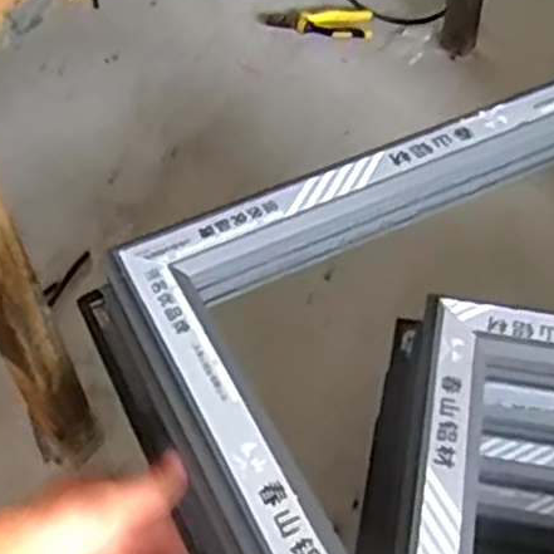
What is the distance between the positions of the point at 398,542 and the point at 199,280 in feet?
0.715

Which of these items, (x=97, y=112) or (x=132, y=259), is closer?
(x=132, y=259)

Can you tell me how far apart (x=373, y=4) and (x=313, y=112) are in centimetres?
28.7

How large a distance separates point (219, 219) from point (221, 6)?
1.051 m

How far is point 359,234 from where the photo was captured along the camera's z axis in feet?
2.176

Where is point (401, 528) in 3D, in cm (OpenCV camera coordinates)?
(7.9, 16.0, 53.4)

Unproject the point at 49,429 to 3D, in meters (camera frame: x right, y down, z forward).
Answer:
(-0.234, 0.157, 0.874)

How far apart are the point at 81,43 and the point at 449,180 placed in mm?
1023

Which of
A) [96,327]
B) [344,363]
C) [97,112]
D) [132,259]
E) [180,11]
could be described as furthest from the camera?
[180,11]

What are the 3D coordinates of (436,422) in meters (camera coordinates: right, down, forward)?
(0.109, 0.100, 0.575)

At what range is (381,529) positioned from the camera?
56.8 centimetres

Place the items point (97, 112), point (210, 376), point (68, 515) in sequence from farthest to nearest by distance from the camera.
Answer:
point (97, 112), point (210, 376), point (68, 515)

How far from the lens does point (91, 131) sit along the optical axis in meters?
1.357

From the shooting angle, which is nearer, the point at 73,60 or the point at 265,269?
the point at 265,269

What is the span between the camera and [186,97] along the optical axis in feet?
4.657

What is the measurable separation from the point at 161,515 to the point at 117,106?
3.282ft

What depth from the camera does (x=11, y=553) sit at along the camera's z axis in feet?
1.434

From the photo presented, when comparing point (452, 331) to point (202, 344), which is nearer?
point (202, 344)

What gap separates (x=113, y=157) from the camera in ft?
4.359

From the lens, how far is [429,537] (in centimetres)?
52.2

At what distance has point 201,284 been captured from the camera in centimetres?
59.1

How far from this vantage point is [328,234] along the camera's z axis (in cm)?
63.8

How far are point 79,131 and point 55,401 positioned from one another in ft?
2.013
